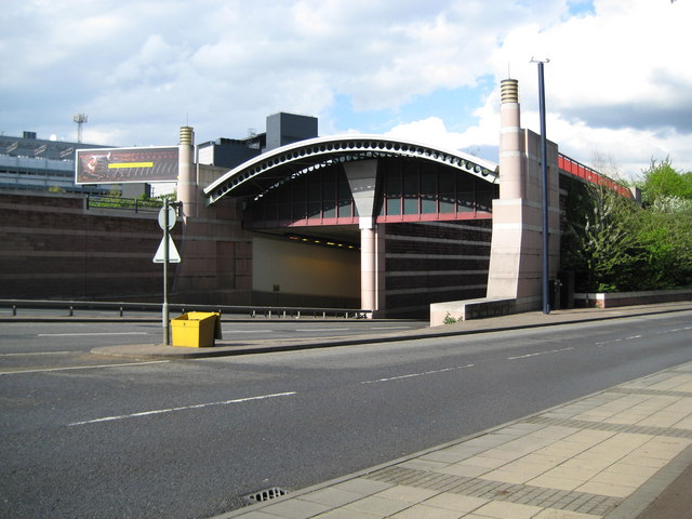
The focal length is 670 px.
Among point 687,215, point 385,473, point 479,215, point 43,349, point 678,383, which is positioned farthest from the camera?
point 687,215

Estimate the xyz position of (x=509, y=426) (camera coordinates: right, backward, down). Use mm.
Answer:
(2111, -8602, 2153)

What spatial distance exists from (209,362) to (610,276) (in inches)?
1308

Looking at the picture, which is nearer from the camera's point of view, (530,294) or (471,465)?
(471,465)

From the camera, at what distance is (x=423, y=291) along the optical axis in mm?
54156

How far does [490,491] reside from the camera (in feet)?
19.0

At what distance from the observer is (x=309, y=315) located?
150 ft

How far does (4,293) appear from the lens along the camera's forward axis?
3281cm

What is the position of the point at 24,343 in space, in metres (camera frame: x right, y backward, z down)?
(-8.16, -16.92, 2.12)

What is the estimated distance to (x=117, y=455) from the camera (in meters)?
6.93

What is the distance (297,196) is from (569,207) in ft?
58.4

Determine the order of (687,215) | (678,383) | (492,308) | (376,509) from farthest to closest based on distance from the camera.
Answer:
(687,215) > (492,308) > (678,383) > (376,509)

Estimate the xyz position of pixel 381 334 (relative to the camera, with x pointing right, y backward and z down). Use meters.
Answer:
(1.19, -22.56, 2.54)

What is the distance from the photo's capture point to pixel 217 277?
148 feet

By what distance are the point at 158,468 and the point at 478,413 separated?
494cm

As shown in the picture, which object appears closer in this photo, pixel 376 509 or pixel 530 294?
pixel 376 509

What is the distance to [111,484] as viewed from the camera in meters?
6.01

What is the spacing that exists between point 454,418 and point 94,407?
4973 millimetres

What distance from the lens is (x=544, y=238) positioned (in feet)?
112

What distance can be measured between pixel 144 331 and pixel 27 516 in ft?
57.8

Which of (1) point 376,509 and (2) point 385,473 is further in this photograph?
(2) point 385,473

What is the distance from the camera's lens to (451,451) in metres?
7.29

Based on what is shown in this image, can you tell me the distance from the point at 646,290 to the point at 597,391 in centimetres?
3869
